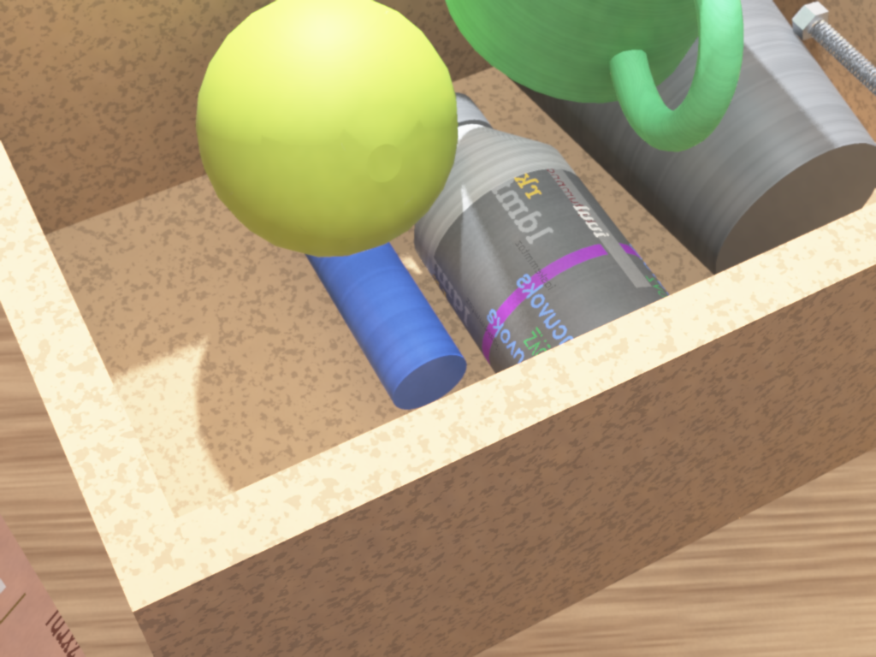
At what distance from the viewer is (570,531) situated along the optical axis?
0.30 metres

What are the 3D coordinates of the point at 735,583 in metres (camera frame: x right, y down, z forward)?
(0.083, 0.071, 0.358)

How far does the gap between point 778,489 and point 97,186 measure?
23.0 centimetres

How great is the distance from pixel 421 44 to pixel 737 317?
129 millimetres

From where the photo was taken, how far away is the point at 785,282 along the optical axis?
267mm

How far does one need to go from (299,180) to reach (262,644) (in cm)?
12.2

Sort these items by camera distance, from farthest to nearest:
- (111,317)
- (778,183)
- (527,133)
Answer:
1. (527,133)
2. (111,317)
3. (778,183)

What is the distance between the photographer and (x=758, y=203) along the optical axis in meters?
0.35

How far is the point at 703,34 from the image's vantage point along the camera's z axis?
28.5 cm

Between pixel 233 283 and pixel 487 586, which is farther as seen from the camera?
pixel 233 283

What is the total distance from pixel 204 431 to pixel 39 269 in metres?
0.12

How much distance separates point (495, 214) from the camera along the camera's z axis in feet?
1.18

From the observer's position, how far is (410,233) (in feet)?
1.38

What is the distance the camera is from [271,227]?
0.34 m

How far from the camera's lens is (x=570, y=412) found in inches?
9.89

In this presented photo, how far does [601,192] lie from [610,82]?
9.4 centimetres

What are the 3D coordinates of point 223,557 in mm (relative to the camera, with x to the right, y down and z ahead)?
(-38, 41, 230)

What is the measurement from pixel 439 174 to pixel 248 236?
3.64 inches

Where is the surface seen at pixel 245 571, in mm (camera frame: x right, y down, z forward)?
(-35, 44, 234)

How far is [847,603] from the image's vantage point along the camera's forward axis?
355 millimetres

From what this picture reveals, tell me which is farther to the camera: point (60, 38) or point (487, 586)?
point (60, 38)

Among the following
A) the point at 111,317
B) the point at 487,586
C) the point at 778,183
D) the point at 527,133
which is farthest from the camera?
the point at 527,133

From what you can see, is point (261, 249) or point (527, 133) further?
point (527, 133)
